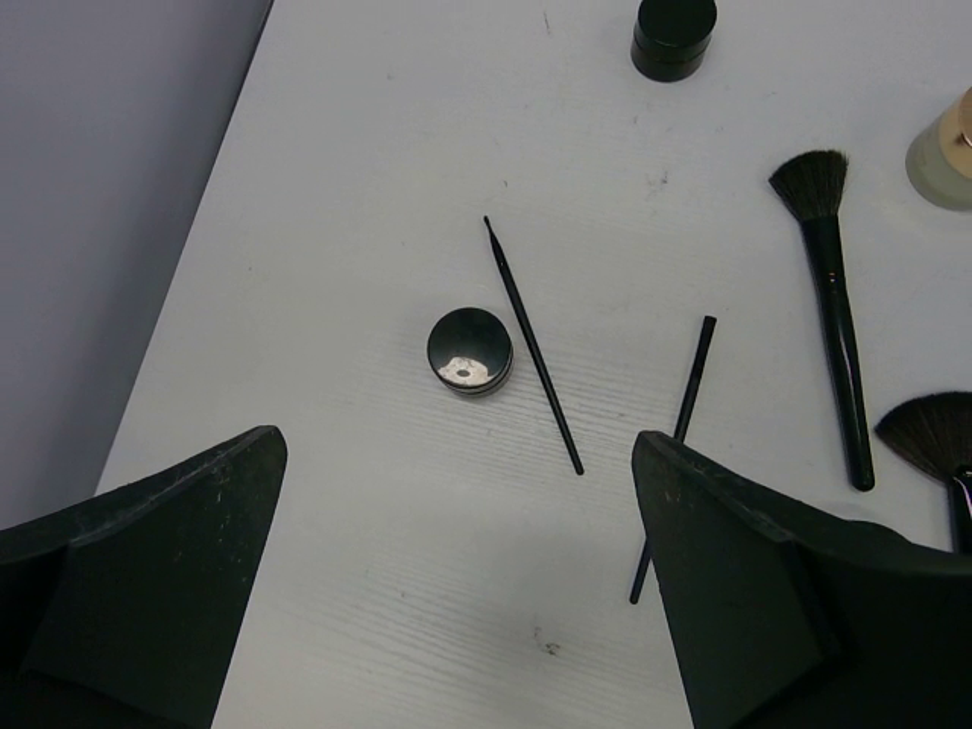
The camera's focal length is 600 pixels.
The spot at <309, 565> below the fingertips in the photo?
Yes.
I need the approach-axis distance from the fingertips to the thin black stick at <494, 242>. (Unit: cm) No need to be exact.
The thin black stick at <494, 242>: 21 cm.
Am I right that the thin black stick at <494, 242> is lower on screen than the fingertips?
No.
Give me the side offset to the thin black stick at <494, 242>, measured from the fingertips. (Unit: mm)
Best guess: 13 mm to the right.
